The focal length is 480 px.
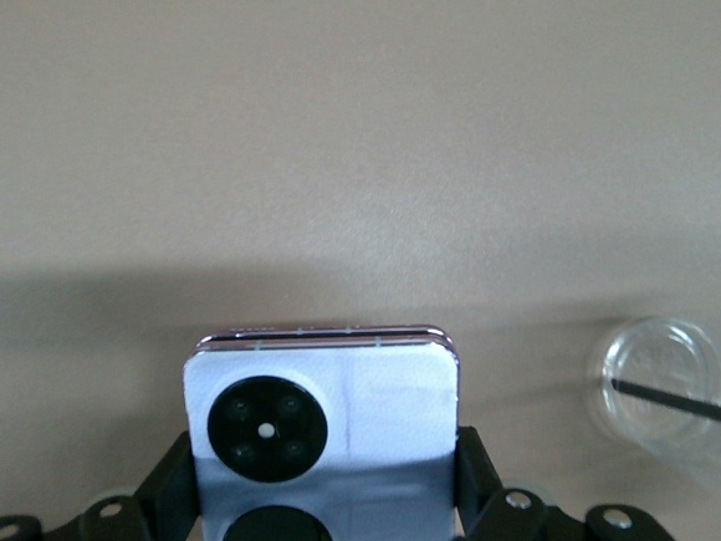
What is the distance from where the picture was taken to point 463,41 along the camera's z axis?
0.222 meters

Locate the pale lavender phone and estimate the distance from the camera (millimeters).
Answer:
(325,422), 131 millimeters

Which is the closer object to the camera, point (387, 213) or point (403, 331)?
point (403, 331)

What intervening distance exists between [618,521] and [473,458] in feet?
0.130

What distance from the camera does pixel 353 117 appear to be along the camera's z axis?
213 mm

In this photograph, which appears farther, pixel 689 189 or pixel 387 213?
pixel 689 189

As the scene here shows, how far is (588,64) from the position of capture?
23.1 cm

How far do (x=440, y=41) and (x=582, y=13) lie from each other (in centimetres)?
7.4

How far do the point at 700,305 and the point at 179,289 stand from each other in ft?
0.817

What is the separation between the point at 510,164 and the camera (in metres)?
0.224

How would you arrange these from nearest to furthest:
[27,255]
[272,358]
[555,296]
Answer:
[272,358], [27,255], [555,296]

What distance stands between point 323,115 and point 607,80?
14.0 cm

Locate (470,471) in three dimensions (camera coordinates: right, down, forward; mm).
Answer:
(29, 53, 125)

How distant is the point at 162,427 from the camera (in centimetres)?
20.1

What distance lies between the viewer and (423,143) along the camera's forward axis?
218 mm

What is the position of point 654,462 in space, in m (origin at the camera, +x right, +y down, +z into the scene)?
(0.144, 0.094, 0.234)

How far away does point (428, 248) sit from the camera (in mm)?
218

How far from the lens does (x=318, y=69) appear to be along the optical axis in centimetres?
21.2
